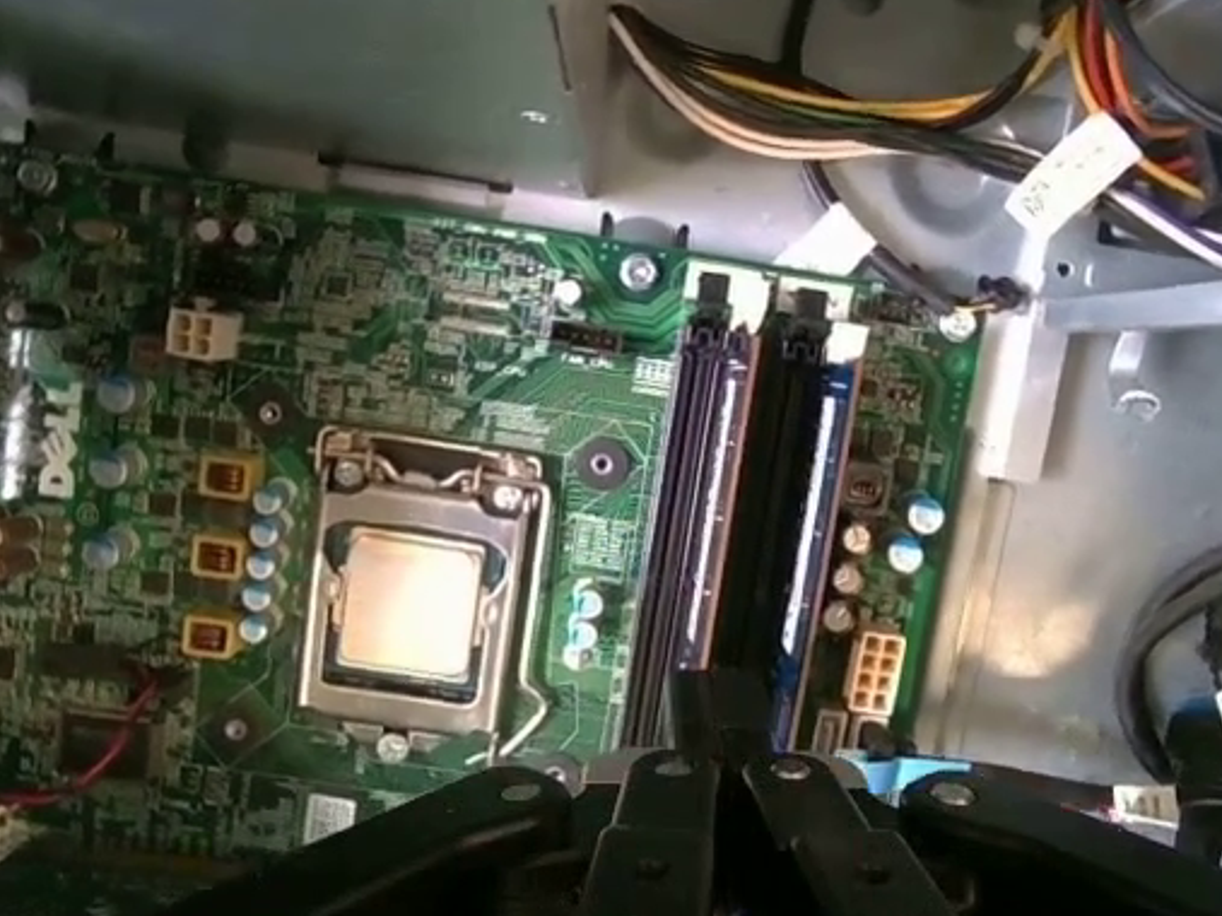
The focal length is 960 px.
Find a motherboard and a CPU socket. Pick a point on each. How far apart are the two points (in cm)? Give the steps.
Motherboard: pixel (343, 505), depth ≈ 21.1 cm
CPU socket: pixel (430, 541), depth ≈ 21.2 cm
Gap across the image ≈ 2.1 cm
Depth gap = 21.2 - 21.1 = 0.1 cm
Straight-line distance = √(gap across the image² + depth gap²) = √(2.1² + 0.1²) = 2.1 cm
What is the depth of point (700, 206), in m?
0.218
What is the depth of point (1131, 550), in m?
0.238
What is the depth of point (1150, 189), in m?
0.197
